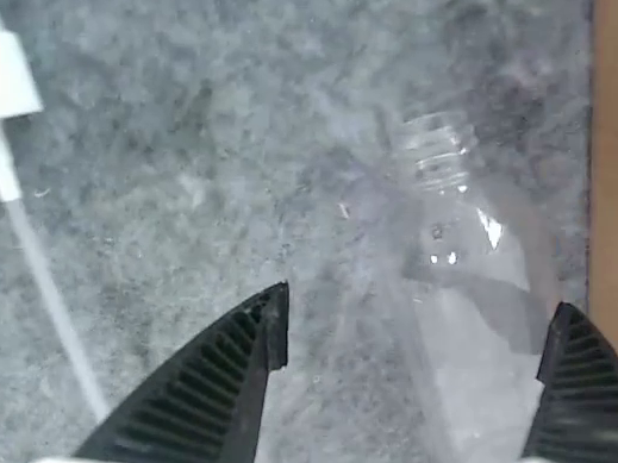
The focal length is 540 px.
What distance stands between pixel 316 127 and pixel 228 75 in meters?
0.027

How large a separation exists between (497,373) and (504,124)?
3.20 inches

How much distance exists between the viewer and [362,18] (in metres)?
0.138

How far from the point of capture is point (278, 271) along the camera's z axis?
0.159m

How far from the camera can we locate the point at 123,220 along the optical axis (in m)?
0.149

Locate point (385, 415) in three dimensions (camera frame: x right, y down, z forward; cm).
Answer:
(2.5, 6.1, 18.1)

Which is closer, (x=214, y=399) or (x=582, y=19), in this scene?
(x=214, y=399)

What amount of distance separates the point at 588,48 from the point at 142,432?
145 mm

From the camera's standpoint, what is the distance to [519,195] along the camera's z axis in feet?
0.521

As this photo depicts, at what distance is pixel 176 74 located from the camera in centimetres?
13.9

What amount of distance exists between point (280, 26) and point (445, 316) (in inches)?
3.88

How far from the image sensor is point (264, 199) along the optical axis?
0.492 feet

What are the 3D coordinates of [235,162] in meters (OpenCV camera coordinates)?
(-0.020, -0.019, 0.146)

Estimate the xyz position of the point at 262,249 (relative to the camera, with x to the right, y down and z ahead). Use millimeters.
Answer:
(-13, 5, 155)

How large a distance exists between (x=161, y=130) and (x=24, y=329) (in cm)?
6.9

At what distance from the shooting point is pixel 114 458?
0.271 feet

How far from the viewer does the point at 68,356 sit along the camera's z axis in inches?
6.30

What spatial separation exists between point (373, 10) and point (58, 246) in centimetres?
10.4

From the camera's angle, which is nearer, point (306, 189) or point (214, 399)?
point (214, 399)

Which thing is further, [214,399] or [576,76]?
[576,76]

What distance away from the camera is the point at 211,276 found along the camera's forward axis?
0.157 metres
